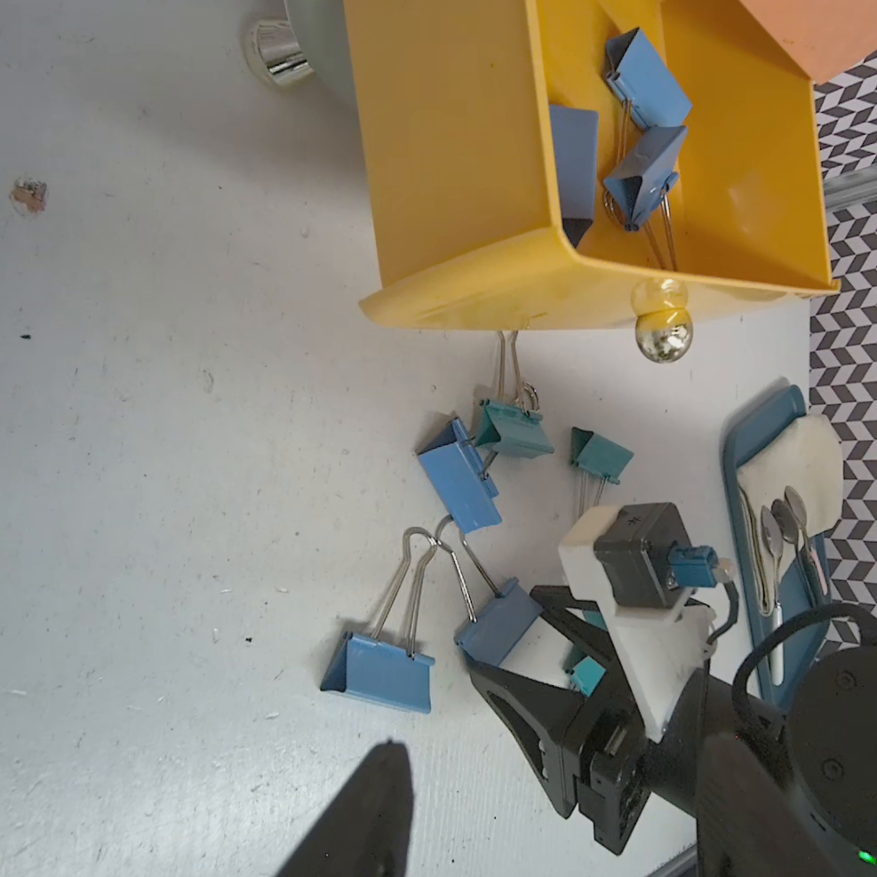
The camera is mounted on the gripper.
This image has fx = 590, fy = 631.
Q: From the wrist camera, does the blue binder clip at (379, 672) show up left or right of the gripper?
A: Left
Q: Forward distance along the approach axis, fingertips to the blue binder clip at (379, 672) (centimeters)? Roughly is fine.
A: Roughly 14 cm
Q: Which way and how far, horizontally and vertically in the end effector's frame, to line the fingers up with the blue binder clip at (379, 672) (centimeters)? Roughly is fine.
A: Left 7 cm, down 14 cm
